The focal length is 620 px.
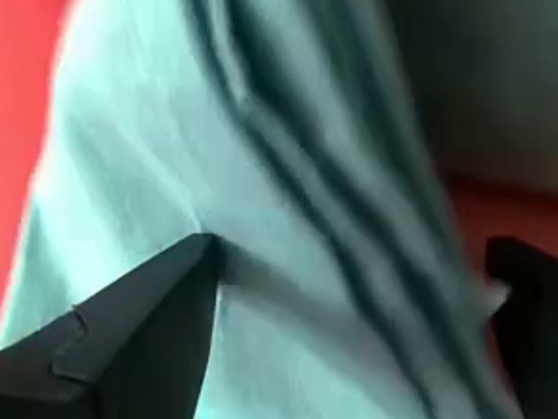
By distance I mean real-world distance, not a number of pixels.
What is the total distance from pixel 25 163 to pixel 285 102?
0.347 feet

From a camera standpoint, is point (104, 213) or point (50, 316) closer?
point (104, 213)

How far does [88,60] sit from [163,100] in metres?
0.020

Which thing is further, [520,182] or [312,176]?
[520,182]

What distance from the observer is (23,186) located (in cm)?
17.4

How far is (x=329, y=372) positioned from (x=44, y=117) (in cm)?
11.2

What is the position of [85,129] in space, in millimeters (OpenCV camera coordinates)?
(-38, -16, 123)

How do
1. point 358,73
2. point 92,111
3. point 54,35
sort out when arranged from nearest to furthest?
point 358,73 → point 92,111 → point 54,35

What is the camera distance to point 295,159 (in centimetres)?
9.9

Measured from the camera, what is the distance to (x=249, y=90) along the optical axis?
97mm

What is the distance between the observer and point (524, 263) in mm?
91

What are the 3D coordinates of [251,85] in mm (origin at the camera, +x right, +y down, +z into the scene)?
(-4, -20, 97)

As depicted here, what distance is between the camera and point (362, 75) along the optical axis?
9.6cm

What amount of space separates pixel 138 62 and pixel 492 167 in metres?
0.081

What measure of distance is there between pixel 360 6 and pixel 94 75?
0.170 ft

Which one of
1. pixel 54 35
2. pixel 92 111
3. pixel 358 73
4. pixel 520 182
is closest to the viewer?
pixel 358 73

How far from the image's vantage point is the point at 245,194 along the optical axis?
10.5 centimetres

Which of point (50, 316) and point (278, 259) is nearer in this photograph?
point (278, 259)

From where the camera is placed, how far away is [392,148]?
99 millimetres

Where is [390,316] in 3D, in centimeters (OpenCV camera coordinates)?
(1.9, 1.8, 10.5)

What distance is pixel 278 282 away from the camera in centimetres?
11.1

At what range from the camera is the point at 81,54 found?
0.377 ft
